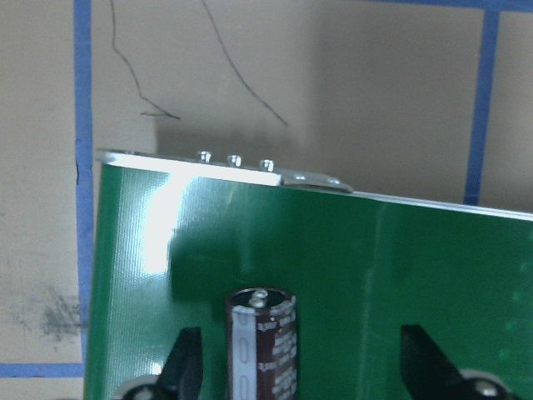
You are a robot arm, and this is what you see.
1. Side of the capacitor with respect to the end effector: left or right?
Left
